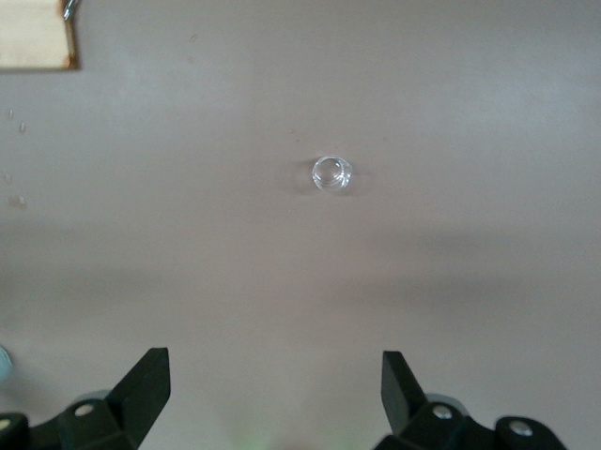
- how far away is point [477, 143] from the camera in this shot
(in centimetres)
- In this image, the depth of point [477, 143] is roughly 51.8 cm.
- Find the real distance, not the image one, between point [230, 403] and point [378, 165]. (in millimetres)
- A straight line from point [230, 403] to point [378, 165] would be 463 mm long.
